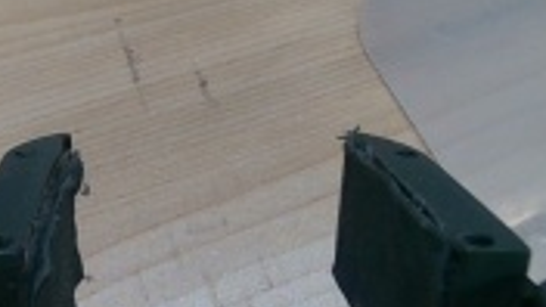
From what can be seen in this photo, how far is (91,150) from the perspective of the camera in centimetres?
21.5

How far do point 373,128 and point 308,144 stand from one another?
21 mm

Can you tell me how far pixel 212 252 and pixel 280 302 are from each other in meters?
0.02

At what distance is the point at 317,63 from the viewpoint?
0.23 meters

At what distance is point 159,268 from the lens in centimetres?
19.9

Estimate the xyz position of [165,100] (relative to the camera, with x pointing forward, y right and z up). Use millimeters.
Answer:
(225, -36, 18)

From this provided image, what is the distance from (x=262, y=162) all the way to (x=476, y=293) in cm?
14.1

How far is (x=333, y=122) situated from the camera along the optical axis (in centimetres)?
22.4

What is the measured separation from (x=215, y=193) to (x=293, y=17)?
7.3 cm

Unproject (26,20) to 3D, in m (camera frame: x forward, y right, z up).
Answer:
(0.238, -0.091, 0.050)

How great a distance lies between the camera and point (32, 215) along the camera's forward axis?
7.7cm

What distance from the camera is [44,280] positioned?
0.08 metres

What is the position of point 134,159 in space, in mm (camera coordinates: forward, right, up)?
(215, -45, -2)

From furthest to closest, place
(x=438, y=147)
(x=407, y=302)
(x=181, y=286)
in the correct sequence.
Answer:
(x=438, y=147)
(x=181, y=286)
(x=407, y=302)

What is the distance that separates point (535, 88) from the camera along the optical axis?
17.4cm

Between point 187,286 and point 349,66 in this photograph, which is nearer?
point 187,286

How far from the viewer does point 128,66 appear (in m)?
0.23

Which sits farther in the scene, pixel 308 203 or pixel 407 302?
pixel 308 203

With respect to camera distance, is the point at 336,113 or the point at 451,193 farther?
the point at 336,113

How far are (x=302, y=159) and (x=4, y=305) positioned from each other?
0.502 ft

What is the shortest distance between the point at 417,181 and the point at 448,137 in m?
0.13

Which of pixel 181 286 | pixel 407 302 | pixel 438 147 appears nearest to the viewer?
pixel 407 302

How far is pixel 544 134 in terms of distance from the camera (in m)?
0.18
